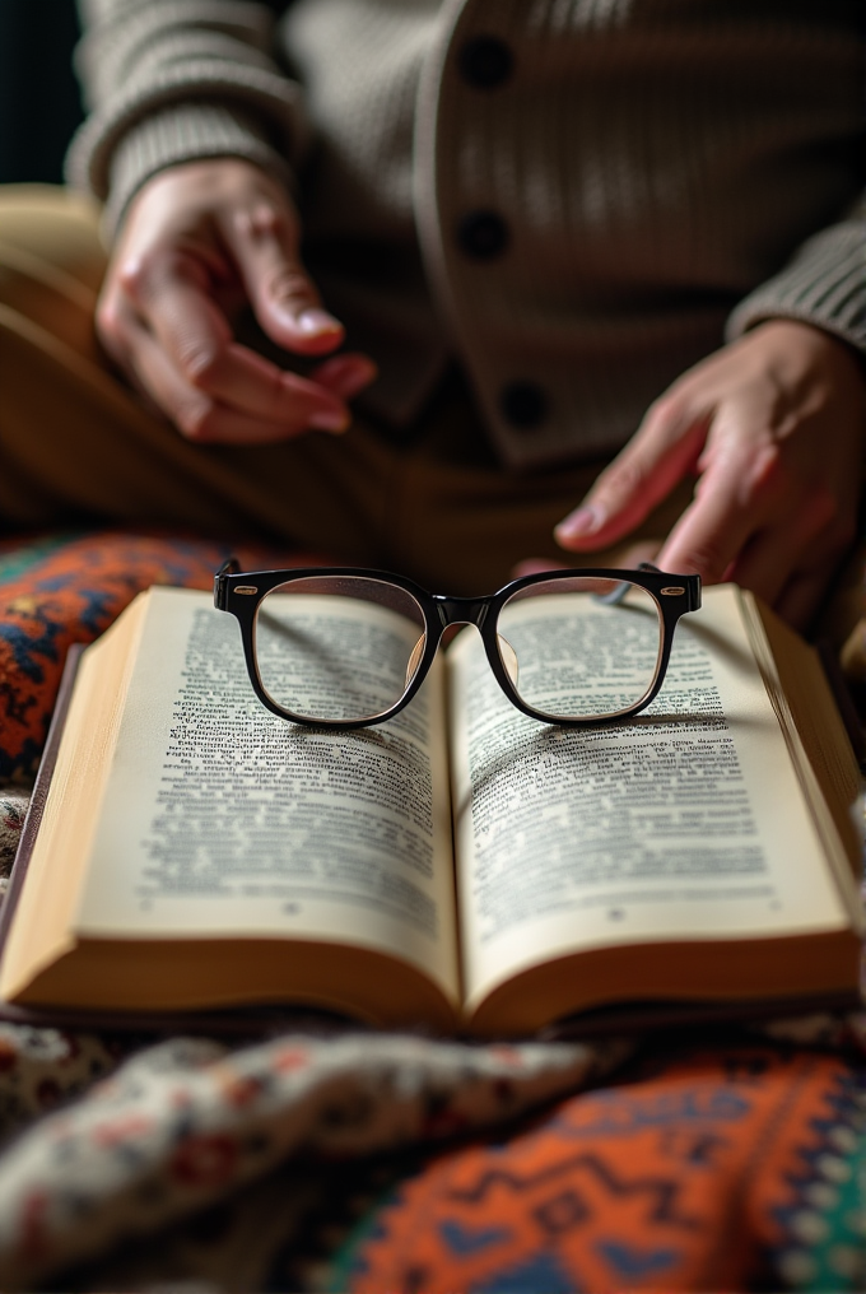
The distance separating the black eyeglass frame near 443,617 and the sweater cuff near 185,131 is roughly 25.3 cm.
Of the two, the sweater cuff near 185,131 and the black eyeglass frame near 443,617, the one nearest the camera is the black eyeglass frame.
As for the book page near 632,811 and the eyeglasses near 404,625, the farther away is the eyeglasses.
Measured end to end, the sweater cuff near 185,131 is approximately 9.6 cm.
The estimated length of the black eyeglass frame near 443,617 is 14.4 cm.
